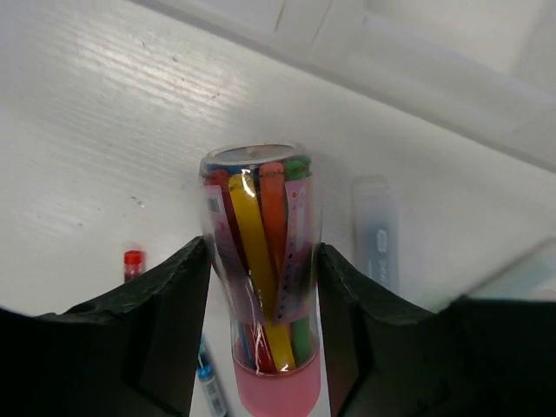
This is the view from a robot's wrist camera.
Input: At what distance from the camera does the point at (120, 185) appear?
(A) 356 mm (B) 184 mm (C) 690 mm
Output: B
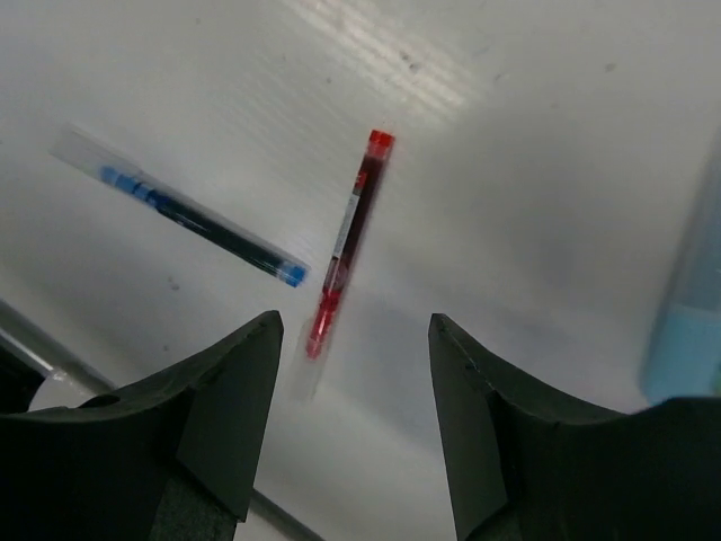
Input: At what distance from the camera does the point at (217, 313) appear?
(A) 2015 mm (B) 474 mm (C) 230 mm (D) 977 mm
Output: C
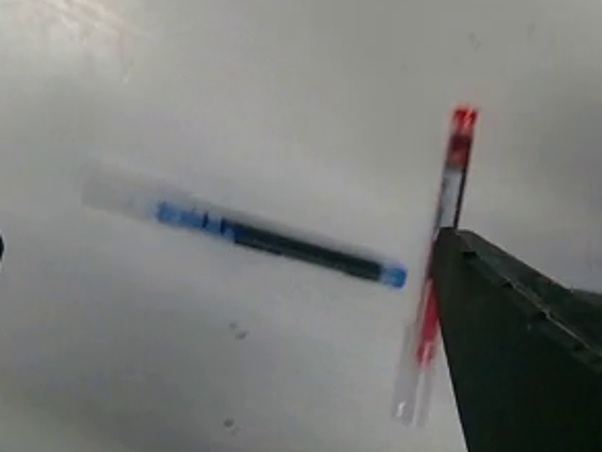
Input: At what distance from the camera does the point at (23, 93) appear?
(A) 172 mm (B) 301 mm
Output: B
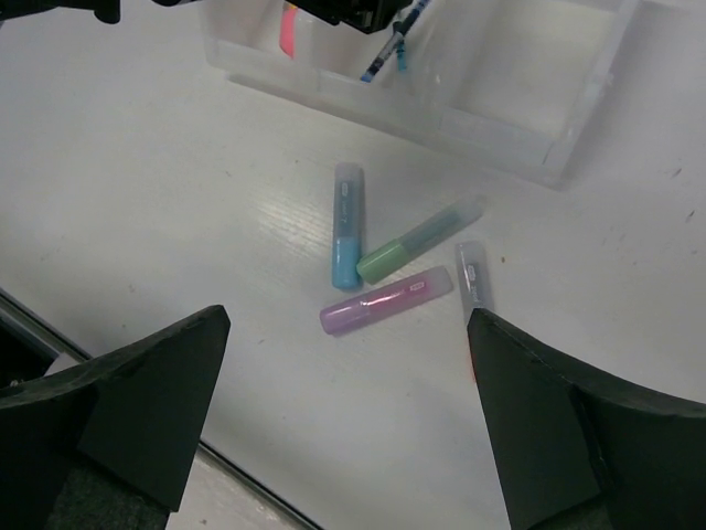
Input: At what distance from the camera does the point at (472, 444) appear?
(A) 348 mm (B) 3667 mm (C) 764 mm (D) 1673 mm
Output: A
